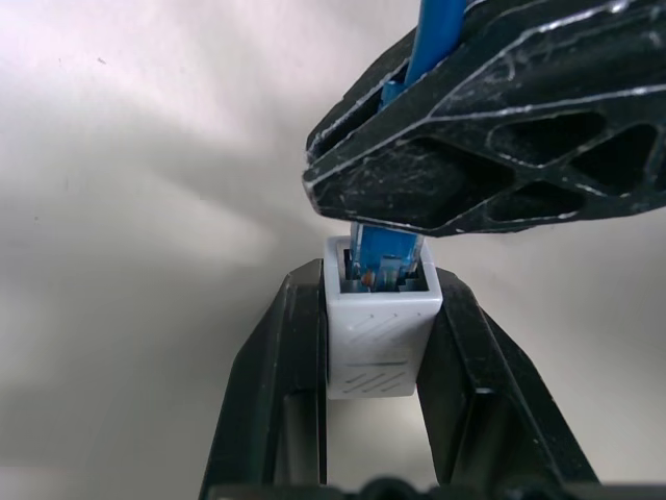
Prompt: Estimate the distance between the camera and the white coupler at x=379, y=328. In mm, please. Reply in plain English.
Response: Maybe 75mm.

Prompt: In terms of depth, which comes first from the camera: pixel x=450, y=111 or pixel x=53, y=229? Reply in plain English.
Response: It's pixel x=450, y=111.

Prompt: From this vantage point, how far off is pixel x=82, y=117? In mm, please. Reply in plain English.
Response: Roughly 96mm.

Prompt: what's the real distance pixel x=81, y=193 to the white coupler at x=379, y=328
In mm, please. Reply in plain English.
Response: The distance is about 73mm.

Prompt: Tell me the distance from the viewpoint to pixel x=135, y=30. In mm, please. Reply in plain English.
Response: Its depth is about 104mm.

